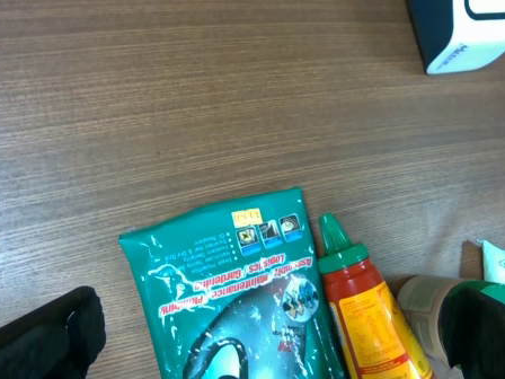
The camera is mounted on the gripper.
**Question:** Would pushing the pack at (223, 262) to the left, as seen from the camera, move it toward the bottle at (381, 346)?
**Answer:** No

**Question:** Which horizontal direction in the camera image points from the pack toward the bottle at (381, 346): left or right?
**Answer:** Right

